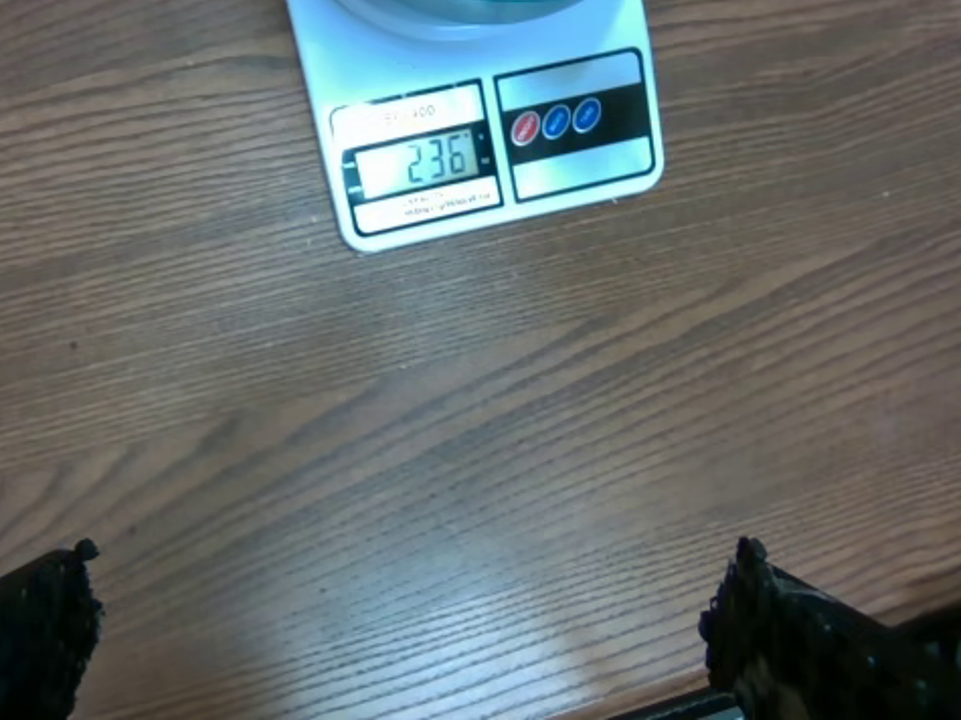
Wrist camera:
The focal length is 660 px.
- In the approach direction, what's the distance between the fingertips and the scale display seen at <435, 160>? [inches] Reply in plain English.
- The axial distance from the jaws to the scale display seen at <435, 160> is 9.0 in.
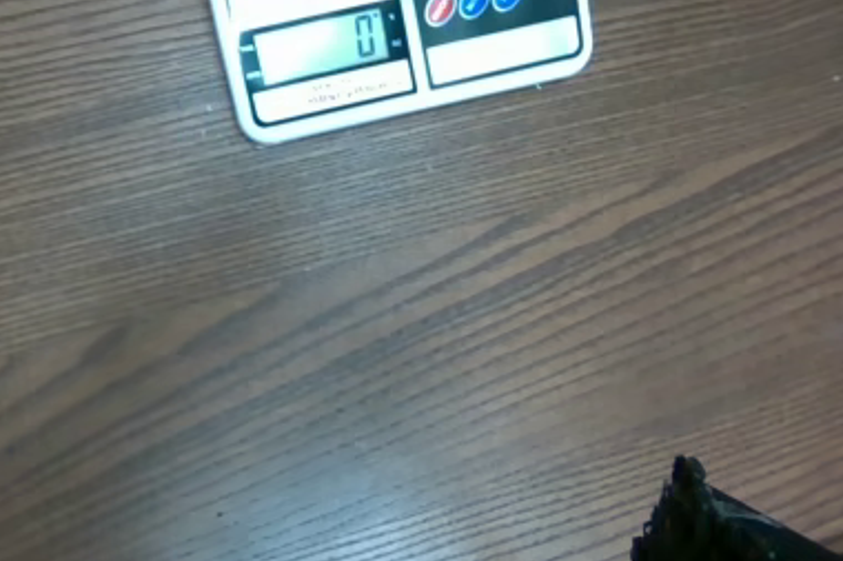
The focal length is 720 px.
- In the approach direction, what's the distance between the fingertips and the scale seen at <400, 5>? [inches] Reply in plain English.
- The axial distance from the jaws to the scale seen at <400, 5> is 9.2 in.
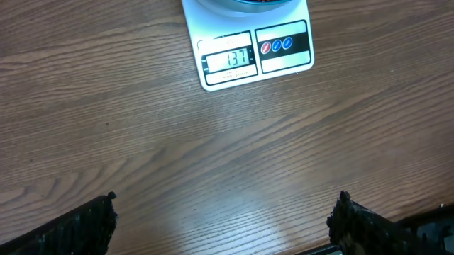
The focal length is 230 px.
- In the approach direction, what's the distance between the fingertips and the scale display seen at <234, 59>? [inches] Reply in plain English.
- The axial distance from the jaws to the scale display seen at <234, 59> is 9.1 in.
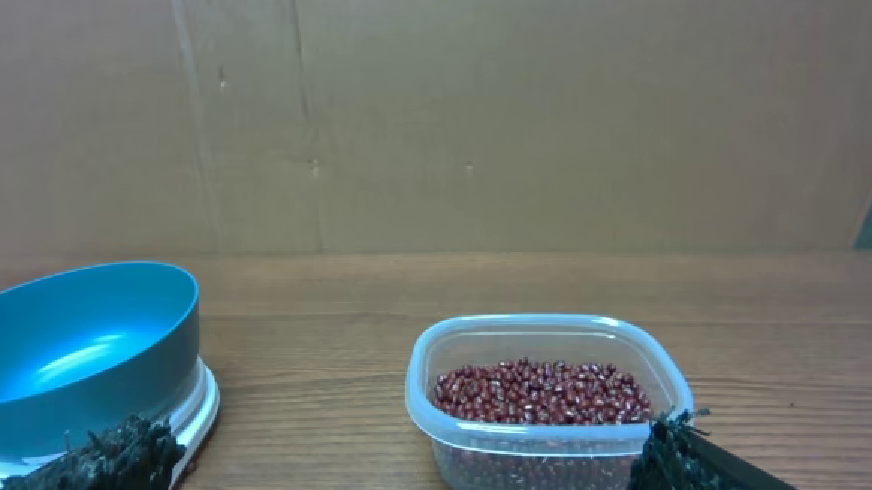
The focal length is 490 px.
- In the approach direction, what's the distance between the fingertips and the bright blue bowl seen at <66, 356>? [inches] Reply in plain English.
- The axial distance from the jaws to the bright blue bowl seen at <66, 356> is 9.3 in.
